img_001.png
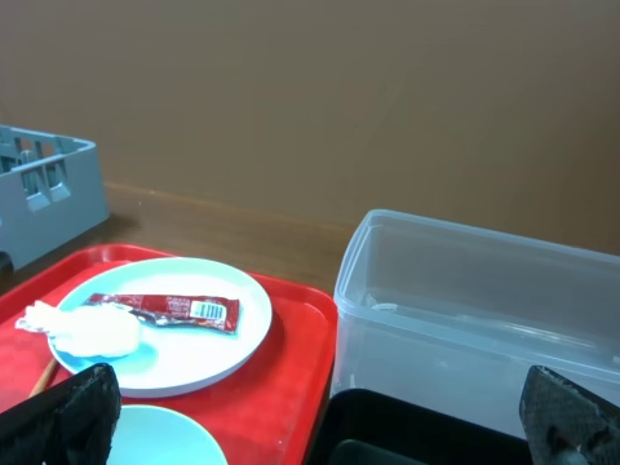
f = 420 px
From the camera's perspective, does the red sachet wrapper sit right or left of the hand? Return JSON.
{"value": "left"}

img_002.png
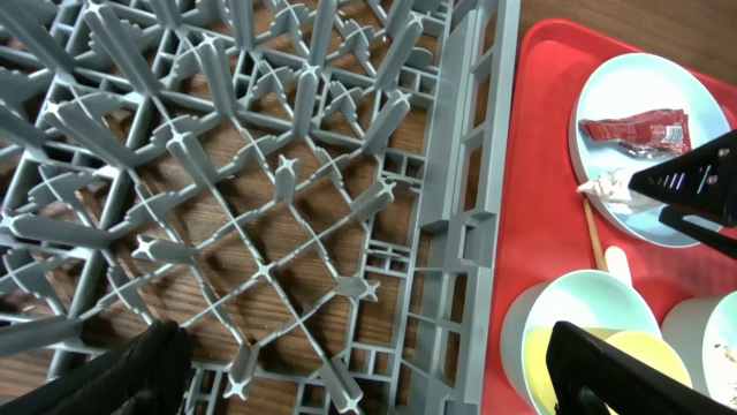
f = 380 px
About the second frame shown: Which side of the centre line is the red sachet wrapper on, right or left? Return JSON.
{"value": "right"}

